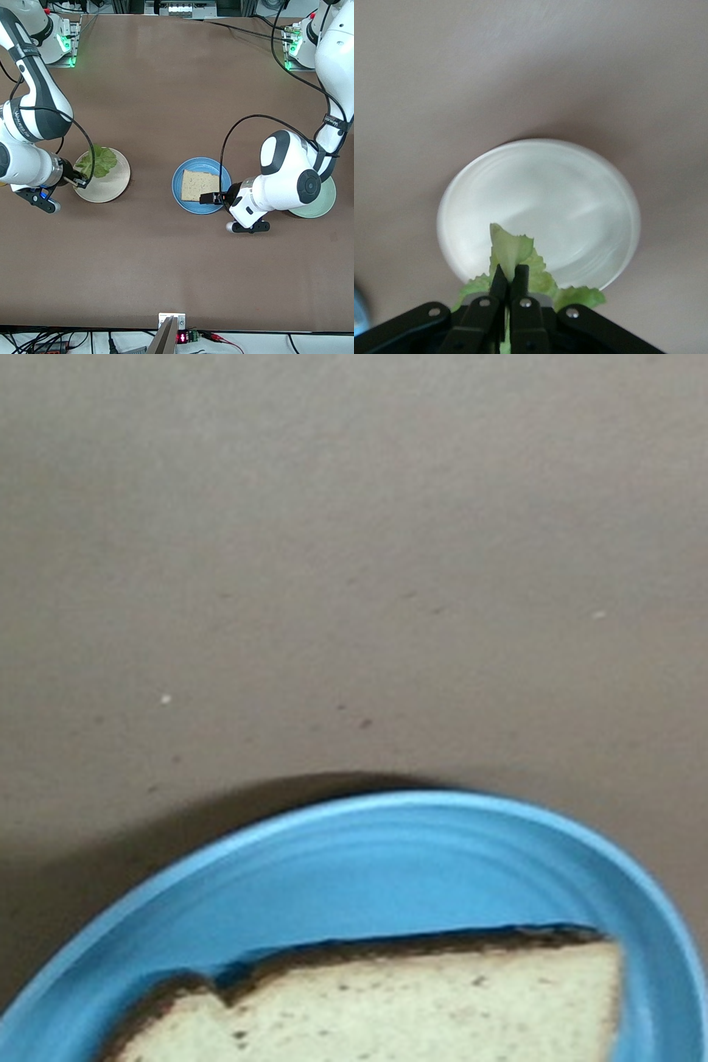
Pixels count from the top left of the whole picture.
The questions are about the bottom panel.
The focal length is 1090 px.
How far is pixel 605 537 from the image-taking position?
273mm

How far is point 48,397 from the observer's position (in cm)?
22.6

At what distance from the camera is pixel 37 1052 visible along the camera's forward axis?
0.806 ft

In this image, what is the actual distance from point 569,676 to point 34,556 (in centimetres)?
13.0

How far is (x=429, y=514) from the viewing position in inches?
10.10

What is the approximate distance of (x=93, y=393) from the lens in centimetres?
22.8

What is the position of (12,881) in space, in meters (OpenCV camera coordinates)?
(-0.072, 0.038, 0.248)

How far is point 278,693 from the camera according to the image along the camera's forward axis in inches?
10.08

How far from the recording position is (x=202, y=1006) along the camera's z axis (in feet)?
0.809

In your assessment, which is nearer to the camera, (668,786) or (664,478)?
(664,478)

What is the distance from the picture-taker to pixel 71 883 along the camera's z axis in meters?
0.253

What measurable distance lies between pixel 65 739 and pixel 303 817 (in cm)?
5.3

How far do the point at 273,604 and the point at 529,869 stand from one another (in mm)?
94

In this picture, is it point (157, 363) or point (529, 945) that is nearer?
point (157, 363)

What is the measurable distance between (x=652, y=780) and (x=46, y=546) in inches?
6.59

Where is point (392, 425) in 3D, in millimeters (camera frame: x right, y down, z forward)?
(9, -64, 249)

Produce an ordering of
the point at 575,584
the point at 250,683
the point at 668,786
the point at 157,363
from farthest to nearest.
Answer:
the point at 668,786 > the point at 575,584 > the point at 250,683 > the point at 157,363
